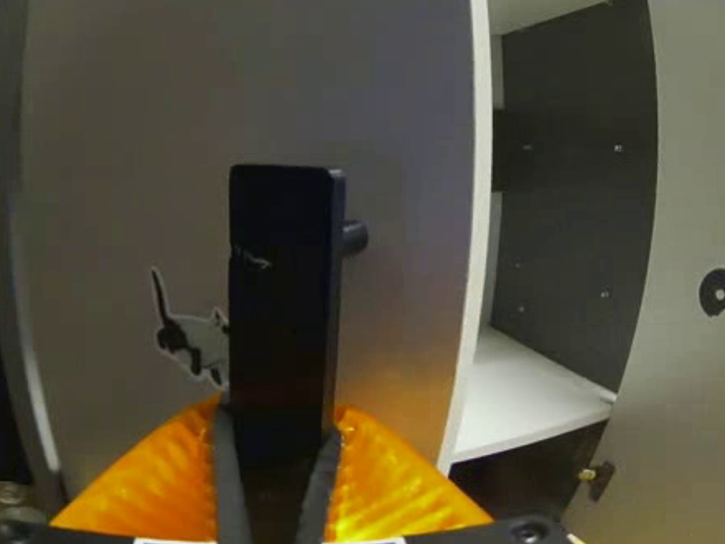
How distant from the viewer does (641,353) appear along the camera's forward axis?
0.43 metres

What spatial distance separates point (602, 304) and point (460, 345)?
39.7cm

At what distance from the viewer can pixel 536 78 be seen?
49.6cm

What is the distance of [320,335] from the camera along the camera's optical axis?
110 millimetres

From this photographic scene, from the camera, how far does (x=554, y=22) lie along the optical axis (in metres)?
0.45

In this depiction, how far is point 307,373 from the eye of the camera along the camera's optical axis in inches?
4.46

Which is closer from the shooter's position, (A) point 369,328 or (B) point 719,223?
(A) point 369,328

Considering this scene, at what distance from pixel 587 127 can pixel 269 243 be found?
17.41 inches

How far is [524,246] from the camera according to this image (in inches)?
22.86

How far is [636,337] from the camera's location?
1.417 ft

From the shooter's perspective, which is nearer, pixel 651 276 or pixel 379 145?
pixel 379 145

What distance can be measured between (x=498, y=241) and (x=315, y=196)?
55.2 cm

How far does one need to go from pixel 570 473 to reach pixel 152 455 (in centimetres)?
55.1

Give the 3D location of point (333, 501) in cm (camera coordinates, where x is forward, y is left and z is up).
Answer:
(10.2, 0.4, -5.5)

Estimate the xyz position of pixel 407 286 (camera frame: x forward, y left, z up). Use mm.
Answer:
(136, -12, -4)

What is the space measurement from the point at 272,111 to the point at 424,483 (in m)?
0.11

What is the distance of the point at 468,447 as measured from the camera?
1.452 feet

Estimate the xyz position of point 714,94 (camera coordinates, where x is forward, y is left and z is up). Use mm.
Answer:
(303, -264, 123)

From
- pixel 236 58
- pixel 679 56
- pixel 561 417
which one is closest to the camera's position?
pixel 236 58

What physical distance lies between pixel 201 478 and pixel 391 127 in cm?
10.5

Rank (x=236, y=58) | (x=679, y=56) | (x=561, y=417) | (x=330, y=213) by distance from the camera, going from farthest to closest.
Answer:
(x=561, y=417), (x=679, y=56), (x=236, y=58), (x=330, y=213)

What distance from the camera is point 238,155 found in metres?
0.14

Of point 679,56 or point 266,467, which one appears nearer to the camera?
point 266,467
